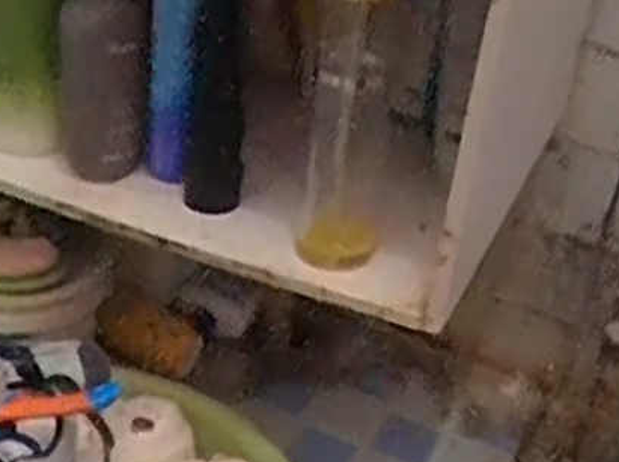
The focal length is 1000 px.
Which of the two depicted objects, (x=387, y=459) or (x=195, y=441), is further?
(x=387, y=459)

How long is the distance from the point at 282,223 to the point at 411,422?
42.4cm

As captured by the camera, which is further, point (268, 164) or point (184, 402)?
point (184, 402)

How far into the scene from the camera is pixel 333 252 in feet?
2.426

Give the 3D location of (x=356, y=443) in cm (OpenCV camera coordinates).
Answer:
(5.1, 23.4, 110.1)

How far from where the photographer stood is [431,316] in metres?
0.702

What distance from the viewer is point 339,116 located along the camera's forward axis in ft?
2.295

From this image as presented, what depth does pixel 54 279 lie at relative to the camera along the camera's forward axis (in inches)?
39.08

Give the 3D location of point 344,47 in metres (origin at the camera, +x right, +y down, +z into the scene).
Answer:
(0.024, -0.125, 0.680)

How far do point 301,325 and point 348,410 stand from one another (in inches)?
4.26

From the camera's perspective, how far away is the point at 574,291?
1.157m

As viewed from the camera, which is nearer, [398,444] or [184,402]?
[184,402]

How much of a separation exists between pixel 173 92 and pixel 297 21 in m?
0.139

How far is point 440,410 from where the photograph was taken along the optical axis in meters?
1.139

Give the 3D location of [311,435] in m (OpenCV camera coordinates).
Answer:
(0.002, 0.228, 1.114)

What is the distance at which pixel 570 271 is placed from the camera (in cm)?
114.1

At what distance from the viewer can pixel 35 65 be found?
2.690ft

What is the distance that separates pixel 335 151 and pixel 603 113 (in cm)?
41.0

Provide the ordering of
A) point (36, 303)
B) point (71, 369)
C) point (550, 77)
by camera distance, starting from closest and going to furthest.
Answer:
1. point (71, 369)
2. point (36, 303)
3. point (550, 77)

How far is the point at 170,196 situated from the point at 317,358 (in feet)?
1.287

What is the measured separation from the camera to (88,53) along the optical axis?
31.30 inches

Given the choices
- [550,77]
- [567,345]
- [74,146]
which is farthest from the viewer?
[567,345]

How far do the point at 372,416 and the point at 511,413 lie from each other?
15.7cm
